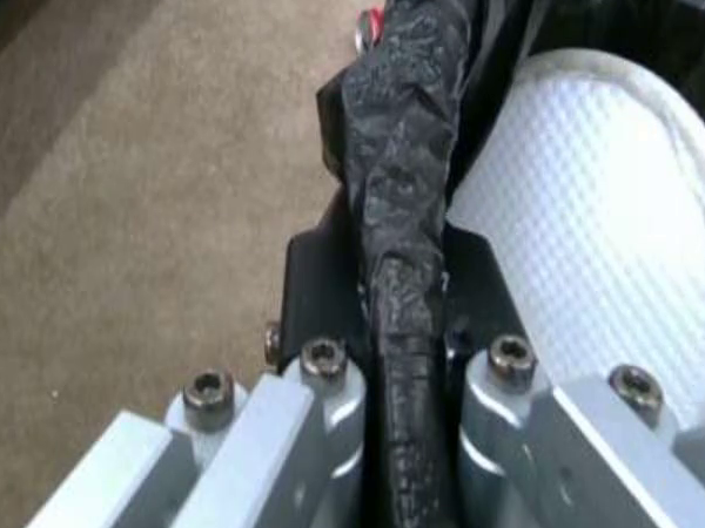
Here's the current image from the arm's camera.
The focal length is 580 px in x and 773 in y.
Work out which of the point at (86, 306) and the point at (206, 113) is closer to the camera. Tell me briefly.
The point at (86, 306) sits closer.
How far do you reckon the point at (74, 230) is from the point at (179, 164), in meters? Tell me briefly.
Somewhere around 0.125 m.
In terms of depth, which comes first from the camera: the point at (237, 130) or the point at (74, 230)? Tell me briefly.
That would be the point at (74, 230).
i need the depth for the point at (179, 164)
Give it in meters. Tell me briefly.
That's 0.644 m.
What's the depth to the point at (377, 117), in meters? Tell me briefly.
Approximately 0.115 m.
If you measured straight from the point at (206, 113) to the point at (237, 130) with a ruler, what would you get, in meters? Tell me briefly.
Estimated: 0.043 m.
